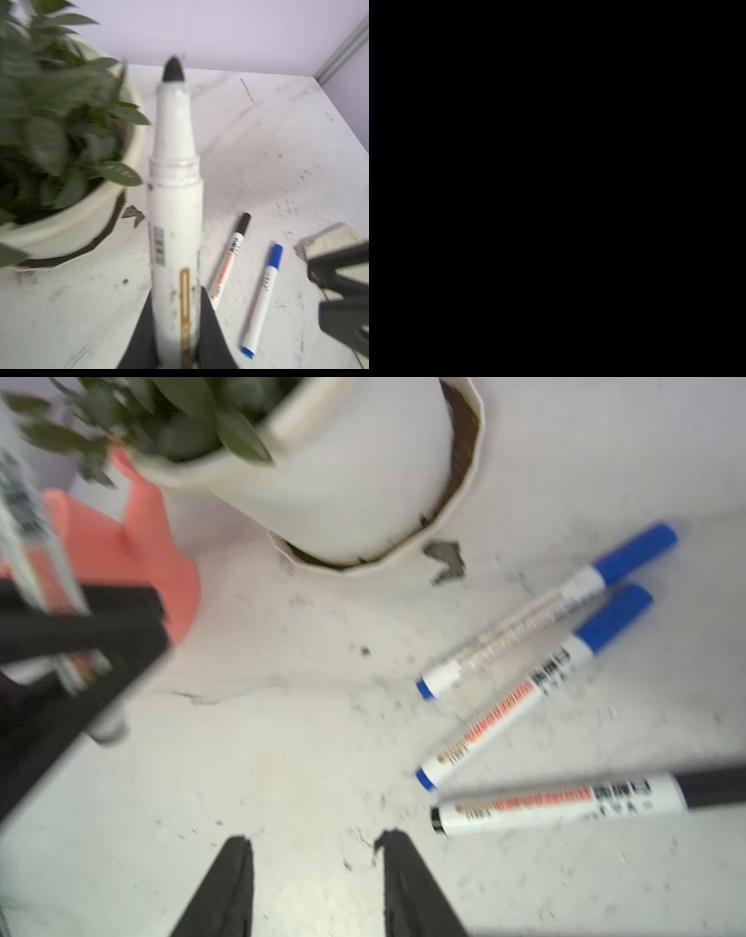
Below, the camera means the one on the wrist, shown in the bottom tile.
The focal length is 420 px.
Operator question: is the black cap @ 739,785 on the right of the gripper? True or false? True.
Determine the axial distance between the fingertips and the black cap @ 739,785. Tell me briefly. Along the tool axis, the black cap @ 739,785 sits beyond the tool tip by 53 mm.
